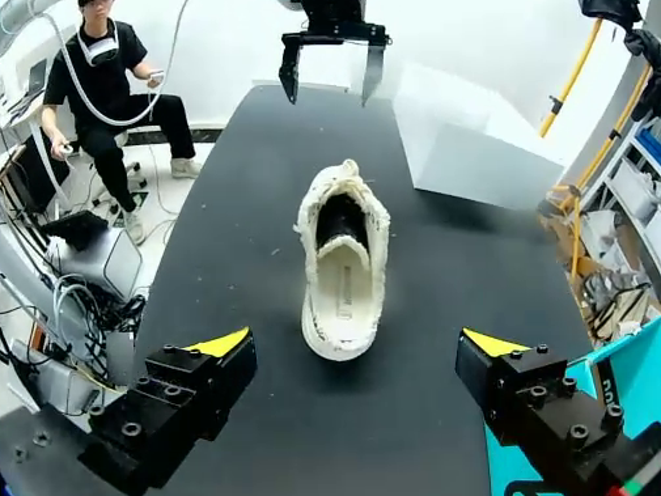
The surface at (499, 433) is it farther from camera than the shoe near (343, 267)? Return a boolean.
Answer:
false
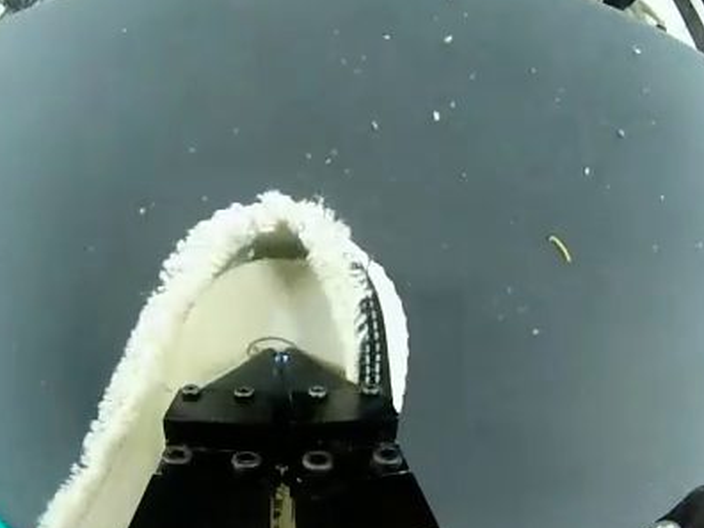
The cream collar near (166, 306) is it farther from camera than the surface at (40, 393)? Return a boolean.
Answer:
false
